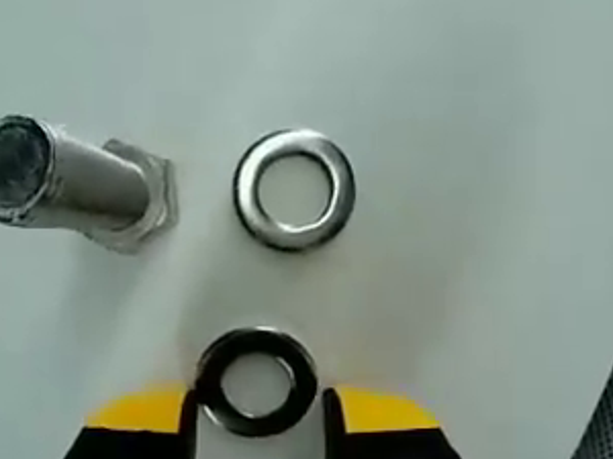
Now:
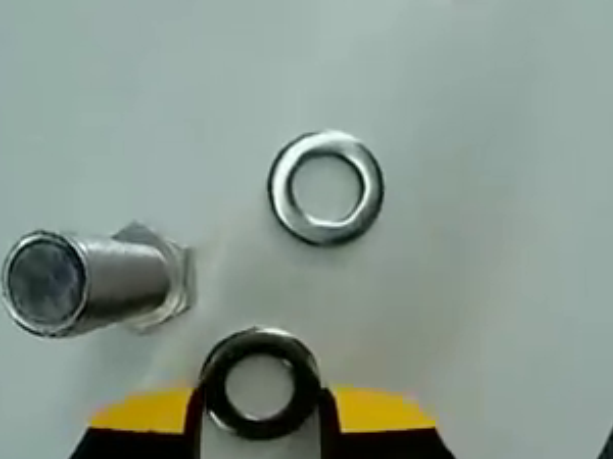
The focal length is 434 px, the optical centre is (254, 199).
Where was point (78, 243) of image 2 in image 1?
[45, 124]
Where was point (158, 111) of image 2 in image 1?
[131, 37]
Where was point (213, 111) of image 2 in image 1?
[185, 31]
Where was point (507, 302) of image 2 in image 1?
[498, 205]
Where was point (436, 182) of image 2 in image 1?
[412, 85]
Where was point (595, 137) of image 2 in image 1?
[575, 44]
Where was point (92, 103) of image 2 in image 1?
[68, 37]
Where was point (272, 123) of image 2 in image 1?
[244, 37]
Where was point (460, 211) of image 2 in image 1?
[440, 112]
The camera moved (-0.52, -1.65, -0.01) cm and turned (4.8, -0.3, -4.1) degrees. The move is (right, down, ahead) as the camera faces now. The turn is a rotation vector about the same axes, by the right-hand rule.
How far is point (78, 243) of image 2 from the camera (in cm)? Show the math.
Same point in image 1: (45, 124)
Lens distortion: too large to triangulate
Estimated depth ≈ 6.6 cm
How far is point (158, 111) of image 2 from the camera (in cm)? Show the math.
Same point in image 1: (131, 37)
Lens distortion: too large to triangulate
Estimated depth ≈ 13.8 cm
